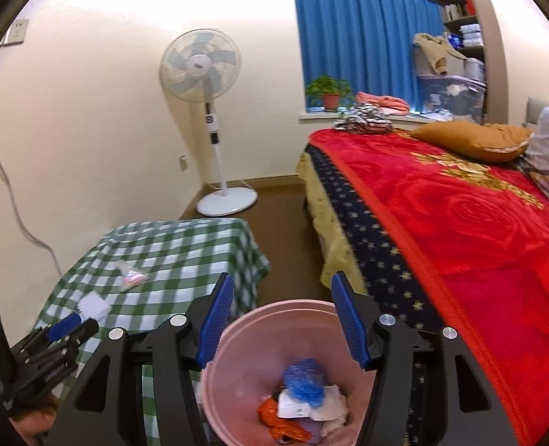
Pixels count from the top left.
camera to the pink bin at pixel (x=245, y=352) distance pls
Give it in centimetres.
31.1 centimetres
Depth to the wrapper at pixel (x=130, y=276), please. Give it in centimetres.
37.4 centimetres
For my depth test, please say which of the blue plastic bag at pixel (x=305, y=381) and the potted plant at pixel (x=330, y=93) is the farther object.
the potted plant
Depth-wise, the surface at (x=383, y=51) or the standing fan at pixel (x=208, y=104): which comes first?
the standing fan at pixel (x=208, y=104)
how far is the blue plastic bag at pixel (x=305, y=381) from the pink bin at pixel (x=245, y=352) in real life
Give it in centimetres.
15.4 centimetres
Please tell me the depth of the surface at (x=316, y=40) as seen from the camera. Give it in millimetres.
1547 millimetres
